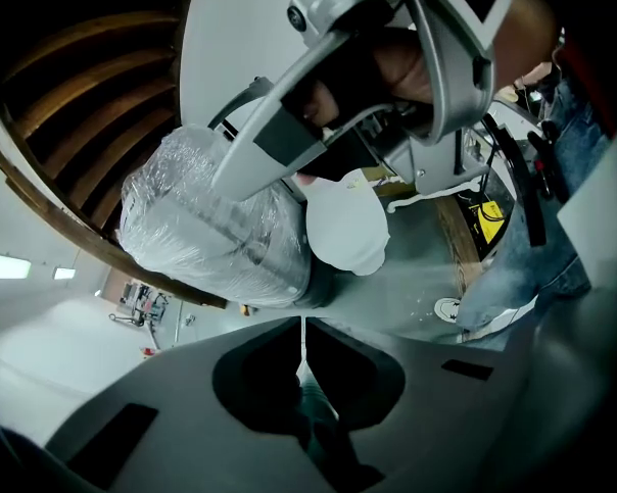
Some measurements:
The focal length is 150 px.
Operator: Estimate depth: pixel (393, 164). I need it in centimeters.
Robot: 9.6 centimetres
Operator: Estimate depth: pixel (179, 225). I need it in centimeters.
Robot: 39.0 centimetres
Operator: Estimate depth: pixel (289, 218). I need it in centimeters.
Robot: 78.0 centimetres
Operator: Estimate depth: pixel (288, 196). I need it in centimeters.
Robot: 87.4 centimetres
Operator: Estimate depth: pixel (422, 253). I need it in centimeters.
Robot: 83.0 centimetres
